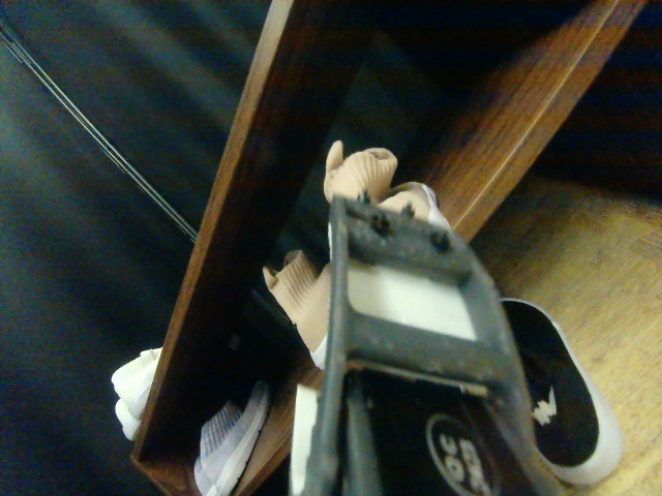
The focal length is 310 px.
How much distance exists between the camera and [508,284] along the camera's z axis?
9.97 inches

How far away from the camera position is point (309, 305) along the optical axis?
0.644 ft
